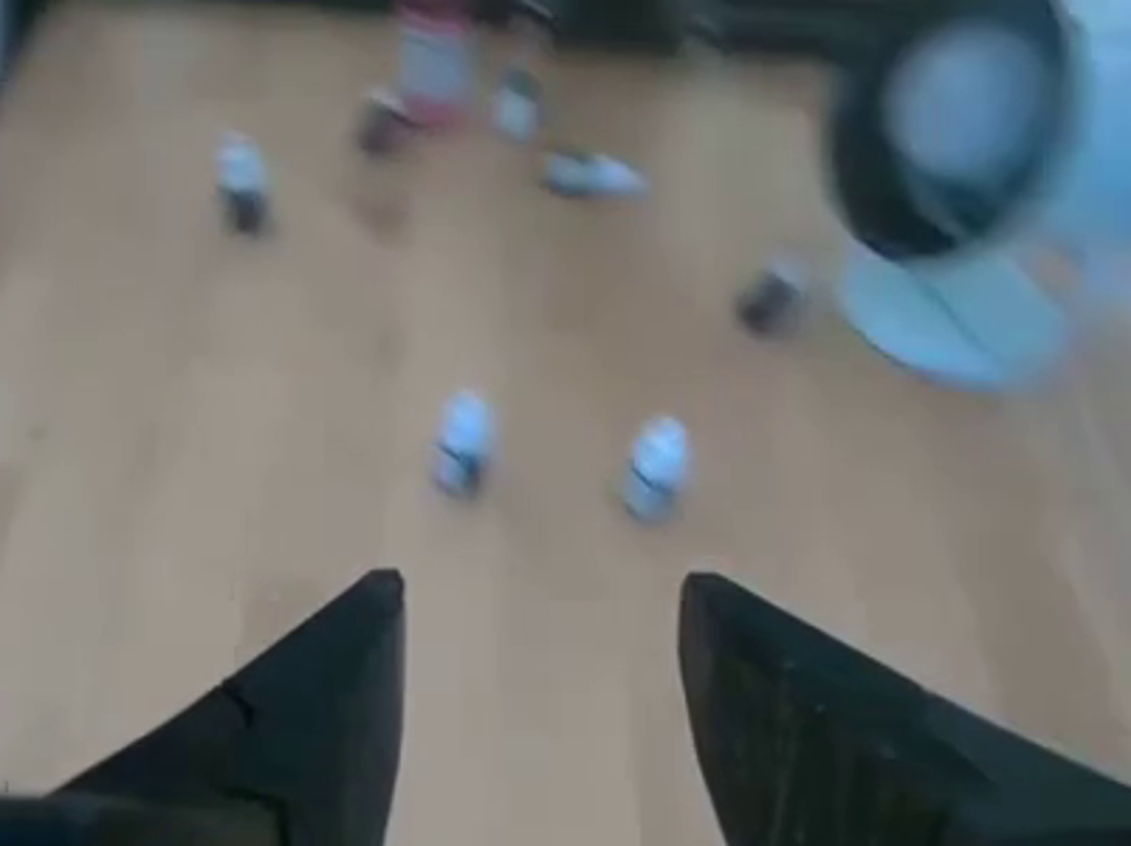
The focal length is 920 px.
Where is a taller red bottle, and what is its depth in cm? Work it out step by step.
Position in the image: (438, 66)
Edge pixels: (401, 49), (472, 49)
Apparent span = 472 - 401 = 71 px
Physical span ≈ 3.8 cm
Distance = focal length × physical span / apparent span = 920 × 3.8 / 71 = 49.2 cm
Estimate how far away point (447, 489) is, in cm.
37.6
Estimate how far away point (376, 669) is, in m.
0.086
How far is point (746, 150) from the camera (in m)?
0.531
